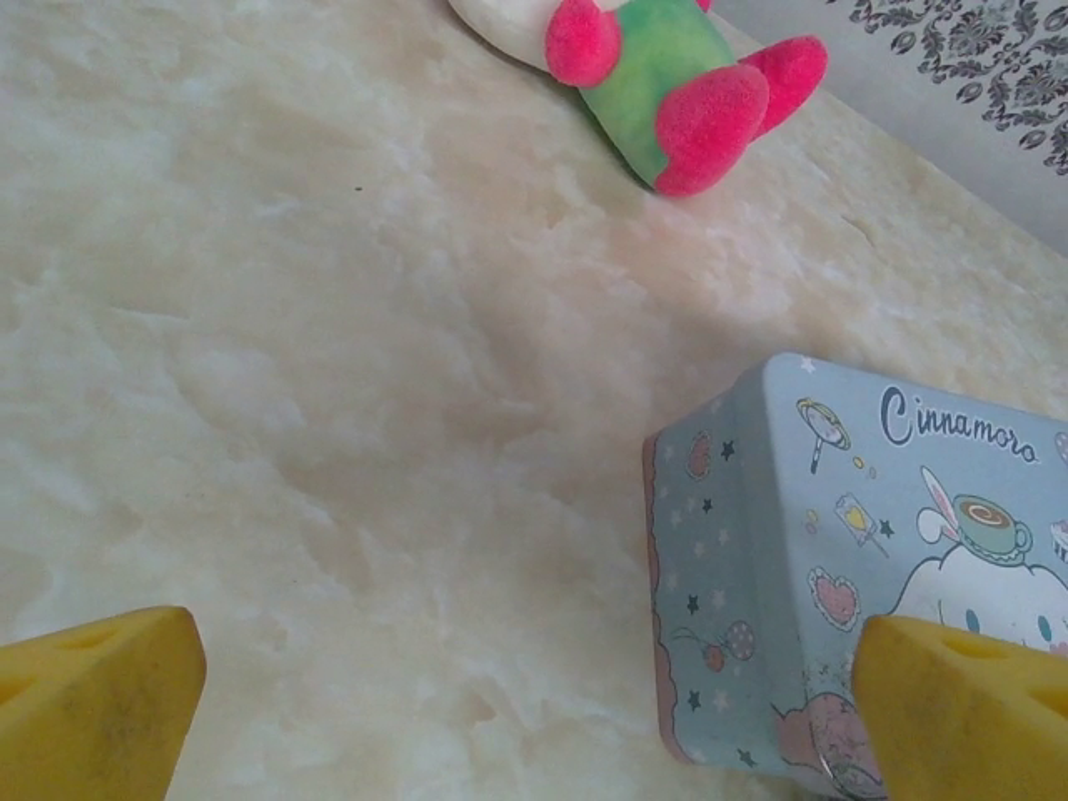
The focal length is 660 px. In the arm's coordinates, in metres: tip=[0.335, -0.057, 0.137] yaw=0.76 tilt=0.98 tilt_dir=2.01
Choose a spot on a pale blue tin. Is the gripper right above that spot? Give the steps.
Pale blue tin: at (835, 551)
Where the gripper would land: (349, 684)
Offset right in the image ≈ 0.121 m
Offset up in the image ≈ 0.036 m
Image right, in the arm's axes = (cos(yaw), sin(yaw)) = (cos(0.76), sin(0.76)) = (0.725, 0.689)
Image up, in the arm's axes = (-sin(yaw), cos(yaw)) = (-0.689, 0.725)
Move = offset right × image right + offset up × image up = 0.121 × (0.725, 0.689) + 0.036 × (-0.689, 0.725) = (0.063, 0.109) m
Goal = tip + move = (0.335, -0.057) + (0.063, 0.109) = (0.398, 0.052) m
Distance to move = √(0.063² + 0.109²) = 0.126 m
Lined up (within 0.02 m)? 0.126 ≥ 0.02, so no
